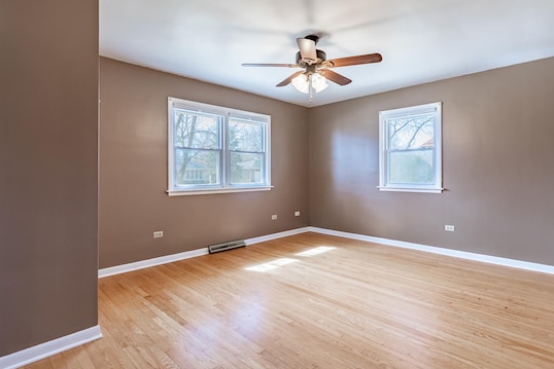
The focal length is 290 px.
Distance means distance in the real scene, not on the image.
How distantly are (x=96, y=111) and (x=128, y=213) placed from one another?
1.85m

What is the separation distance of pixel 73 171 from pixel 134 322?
133 centimetres

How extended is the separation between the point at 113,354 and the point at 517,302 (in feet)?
11.4

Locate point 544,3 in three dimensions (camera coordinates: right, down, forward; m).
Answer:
(2.24, -1.52, 2.32)

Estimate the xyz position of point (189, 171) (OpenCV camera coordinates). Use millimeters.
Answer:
(-1290, -207, 4412)

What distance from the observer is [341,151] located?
5.67 meters

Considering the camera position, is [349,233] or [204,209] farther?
[349,233]

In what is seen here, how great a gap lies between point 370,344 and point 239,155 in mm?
3566

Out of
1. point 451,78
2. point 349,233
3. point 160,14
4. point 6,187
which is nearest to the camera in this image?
point 6,187

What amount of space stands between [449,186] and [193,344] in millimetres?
4012

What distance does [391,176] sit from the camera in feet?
16.4

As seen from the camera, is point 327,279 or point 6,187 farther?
point 327,279

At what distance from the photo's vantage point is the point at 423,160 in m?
4.62

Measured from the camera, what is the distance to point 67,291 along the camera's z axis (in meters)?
2.20

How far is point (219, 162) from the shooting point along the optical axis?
475 centimetres

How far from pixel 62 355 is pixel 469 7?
4.14m

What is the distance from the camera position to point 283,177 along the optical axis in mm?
5747

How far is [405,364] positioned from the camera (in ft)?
6.37

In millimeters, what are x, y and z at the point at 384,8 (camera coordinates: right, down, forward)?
(934, -1527, 2448)

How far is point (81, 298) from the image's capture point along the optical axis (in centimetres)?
225

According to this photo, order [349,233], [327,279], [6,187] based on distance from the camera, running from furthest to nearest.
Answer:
[349,233] → [327,279] → [6,187]

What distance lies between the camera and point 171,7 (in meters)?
2.50

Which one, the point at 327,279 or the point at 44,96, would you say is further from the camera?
the point at 327,279
